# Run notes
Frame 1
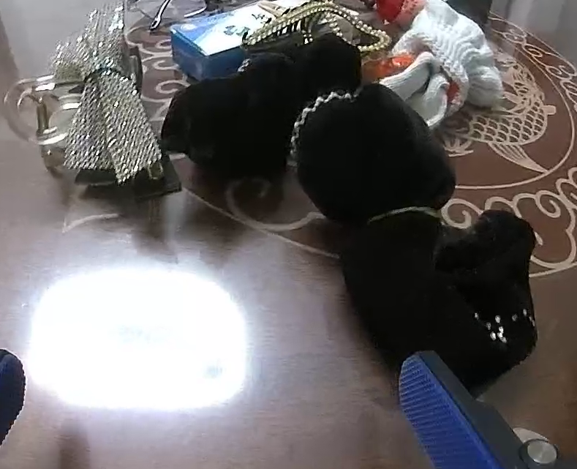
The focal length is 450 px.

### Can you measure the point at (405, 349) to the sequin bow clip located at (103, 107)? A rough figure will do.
~0.14 m

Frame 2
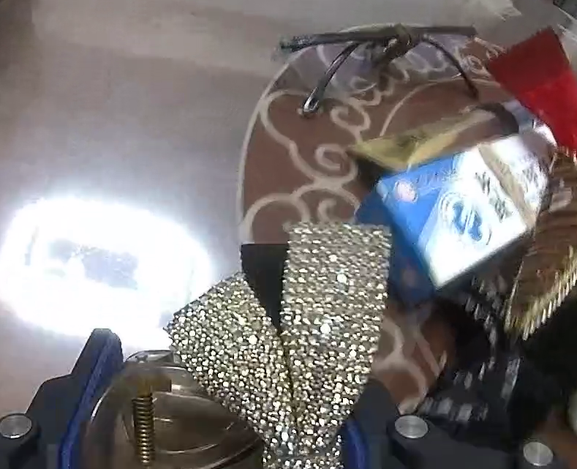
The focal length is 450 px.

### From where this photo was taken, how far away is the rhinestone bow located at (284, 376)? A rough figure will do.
About 0.09 m.

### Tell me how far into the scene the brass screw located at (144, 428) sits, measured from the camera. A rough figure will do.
I'd say 0.10 m.

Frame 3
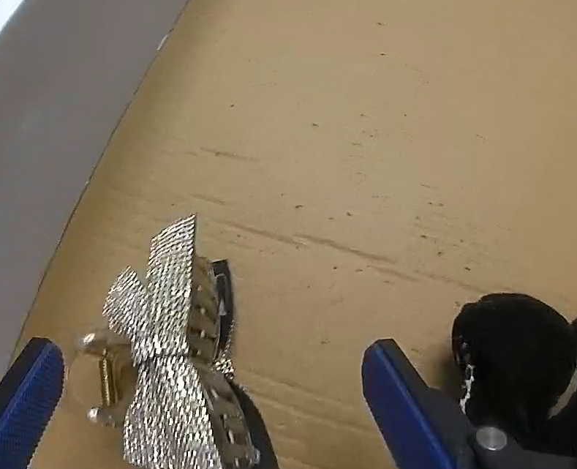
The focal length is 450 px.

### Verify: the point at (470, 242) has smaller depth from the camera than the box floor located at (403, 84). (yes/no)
Yes.

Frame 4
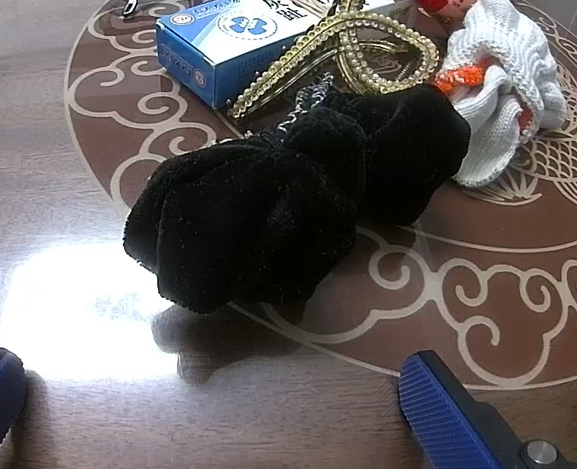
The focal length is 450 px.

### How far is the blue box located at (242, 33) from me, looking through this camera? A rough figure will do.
0.17 m from the camera.

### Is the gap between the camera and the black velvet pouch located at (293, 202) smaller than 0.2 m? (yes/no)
Yes.

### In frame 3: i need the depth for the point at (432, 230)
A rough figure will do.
It's about 0.19 m away.

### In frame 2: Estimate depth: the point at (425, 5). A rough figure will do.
Close to 0.30 m.

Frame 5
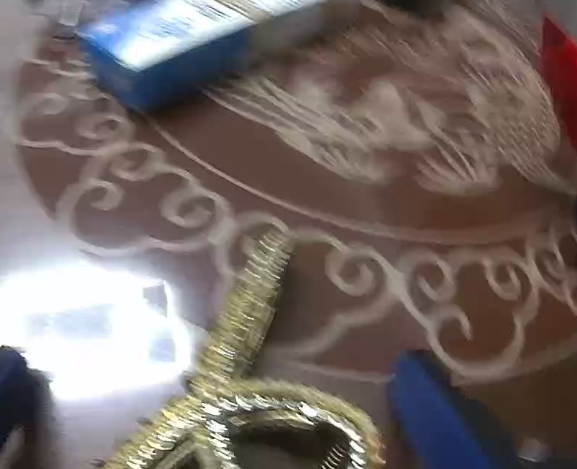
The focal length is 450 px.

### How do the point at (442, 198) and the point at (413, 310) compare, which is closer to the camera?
Going with the point at (413, 310).

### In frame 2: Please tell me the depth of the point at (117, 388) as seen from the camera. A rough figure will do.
It's 0.10 m away.

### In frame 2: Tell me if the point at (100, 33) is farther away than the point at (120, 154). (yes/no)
Yes.

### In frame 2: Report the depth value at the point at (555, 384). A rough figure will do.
Looks like 0.11 m.

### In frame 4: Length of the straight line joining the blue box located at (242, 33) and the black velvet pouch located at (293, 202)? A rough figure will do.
Just about 0.10 m.

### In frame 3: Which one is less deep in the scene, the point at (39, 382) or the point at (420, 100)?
The point at (39, 382), it seems.

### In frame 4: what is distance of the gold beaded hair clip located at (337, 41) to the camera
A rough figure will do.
Somewhere near 0.17 m.

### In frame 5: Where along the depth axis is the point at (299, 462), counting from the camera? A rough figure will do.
That's 0.11 m.

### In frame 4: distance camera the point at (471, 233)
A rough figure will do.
About 0.16 m from the camera.

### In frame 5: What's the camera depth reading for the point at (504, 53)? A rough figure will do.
Roughly 0.26 m.

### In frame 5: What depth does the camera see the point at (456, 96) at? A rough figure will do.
The point at (456, 96) sits about 0.22 m away.

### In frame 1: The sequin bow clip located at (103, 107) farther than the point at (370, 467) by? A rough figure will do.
The sequin bow clip located at (103, 107) sits 0.03 m further back.

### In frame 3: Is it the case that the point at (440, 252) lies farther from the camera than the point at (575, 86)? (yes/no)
No.

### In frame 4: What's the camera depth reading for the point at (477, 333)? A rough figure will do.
I'd estimate 0.14 m.

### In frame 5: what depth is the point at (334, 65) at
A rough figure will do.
I'd estimate 0.22 m.

